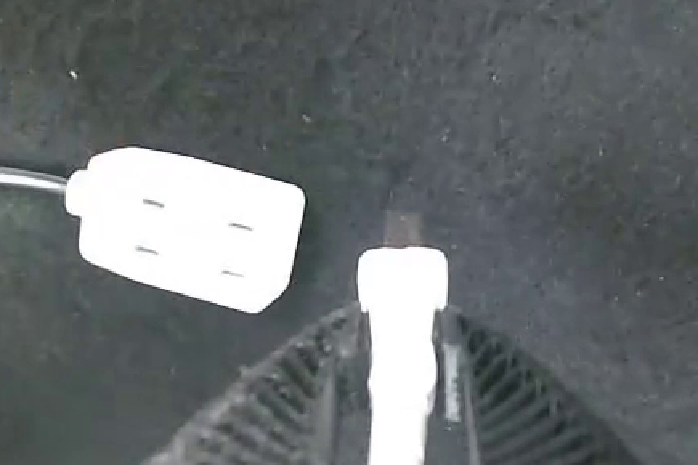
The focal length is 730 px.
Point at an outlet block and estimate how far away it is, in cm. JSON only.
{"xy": [186, 228], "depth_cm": 18.3}
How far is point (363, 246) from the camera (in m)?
0.191
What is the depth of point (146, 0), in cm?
17.7
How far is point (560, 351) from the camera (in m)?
0.197
